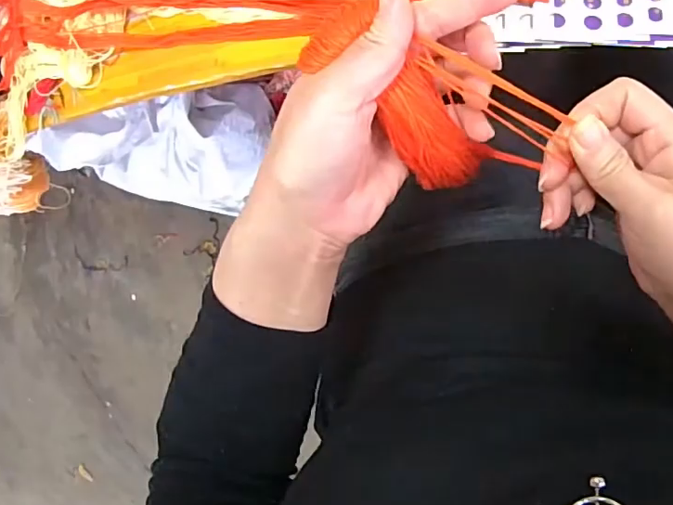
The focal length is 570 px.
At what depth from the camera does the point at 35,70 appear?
1.463ft

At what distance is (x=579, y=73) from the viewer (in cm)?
51.8

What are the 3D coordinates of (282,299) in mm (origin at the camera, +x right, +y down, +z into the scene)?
(-27, 22, 278)

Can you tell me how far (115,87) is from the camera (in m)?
0.441

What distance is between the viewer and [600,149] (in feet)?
0.735

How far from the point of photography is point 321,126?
0.225m

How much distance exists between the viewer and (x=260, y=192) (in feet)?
0.805

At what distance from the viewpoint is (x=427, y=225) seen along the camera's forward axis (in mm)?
439

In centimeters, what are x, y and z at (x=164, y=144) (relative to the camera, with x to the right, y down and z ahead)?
(-30.4, -17.8, 94.0)

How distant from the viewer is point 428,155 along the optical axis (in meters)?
0.256

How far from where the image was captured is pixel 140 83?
0.428 meters
